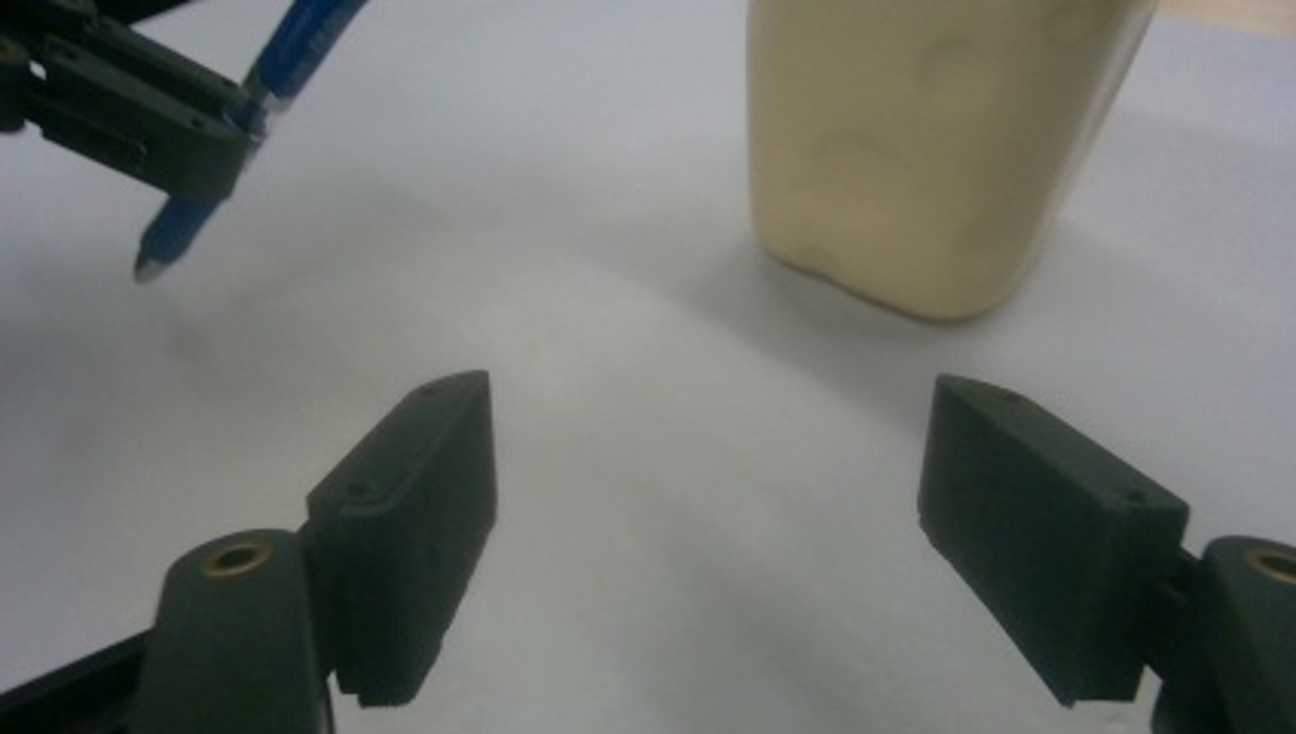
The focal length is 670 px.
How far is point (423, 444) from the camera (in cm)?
7.6
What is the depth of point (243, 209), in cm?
27.4
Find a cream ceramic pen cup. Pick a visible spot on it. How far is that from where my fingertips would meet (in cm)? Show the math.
Where the fingertips would meet: pixel (699, 405), depth ≈ 11.2 cm
Cream ceramic pen cup: pixel (930, 102), depth ≈ 14.6 cm
Ahead = object depth - fingertip depth = 14.6 - 11.2 = 3.4 cm
Right of the fingertips ≈ 5.4 cm
Down from the fingertips ≈ -6.5 cm
Distance = √(ahead² + right² + down²) = √(3.4² + 5.4² + (-6.5)²) = 9.1 cm
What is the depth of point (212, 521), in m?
0.180
